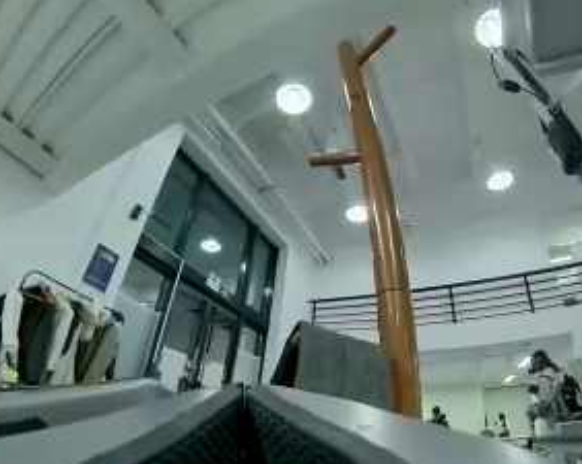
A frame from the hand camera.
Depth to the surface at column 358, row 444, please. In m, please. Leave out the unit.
0.07
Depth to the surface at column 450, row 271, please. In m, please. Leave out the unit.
5.23
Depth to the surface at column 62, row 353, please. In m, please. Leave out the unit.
2.01
